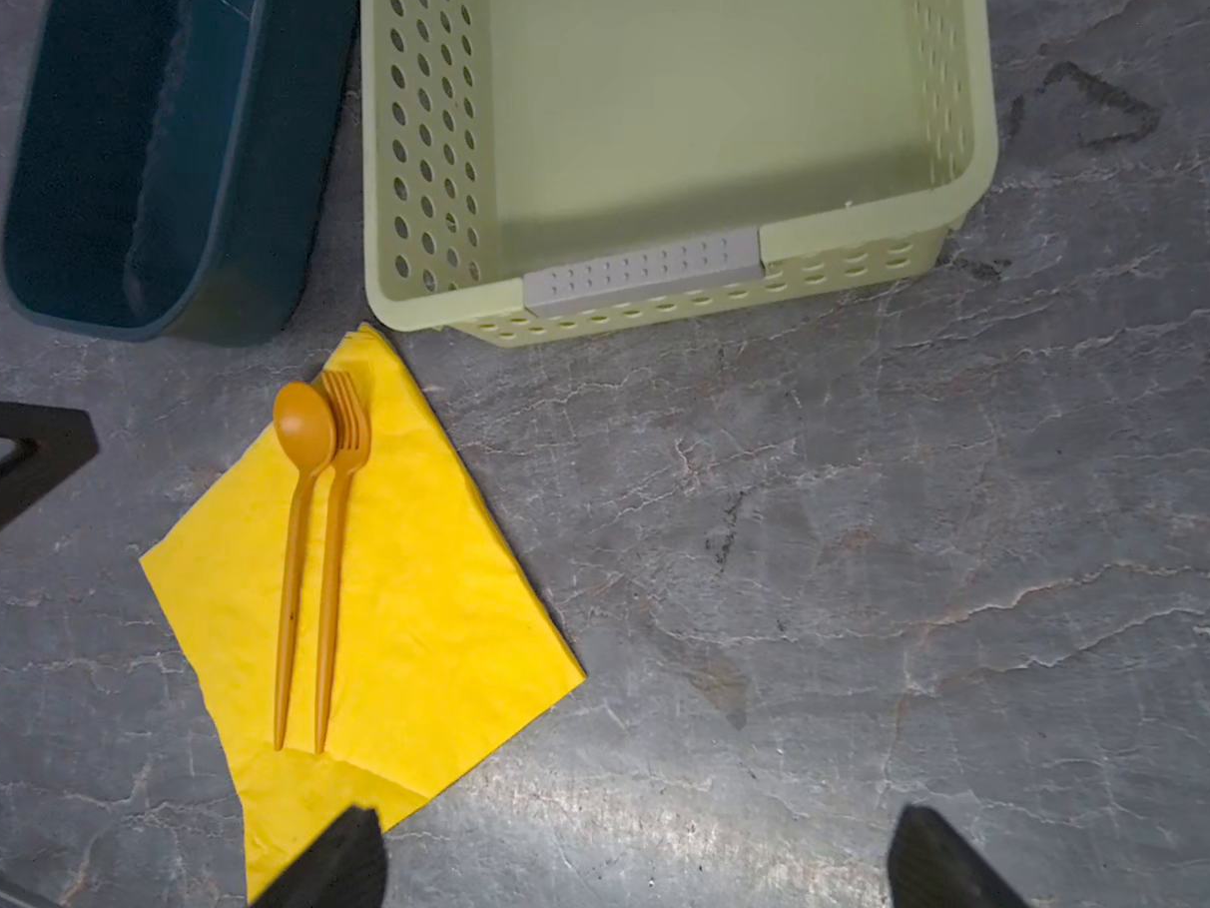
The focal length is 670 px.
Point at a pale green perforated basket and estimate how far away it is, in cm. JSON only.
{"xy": [680, 112], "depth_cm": 29.8}
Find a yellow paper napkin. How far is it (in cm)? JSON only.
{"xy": [454, 656], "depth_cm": 31.4}
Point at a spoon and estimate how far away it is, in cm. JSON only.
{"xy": [301, 412], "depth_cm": 33.9}
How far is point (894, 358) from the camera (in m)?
0.26
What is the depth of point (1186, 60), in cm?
23.8
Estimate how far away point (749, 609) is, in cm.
27.3
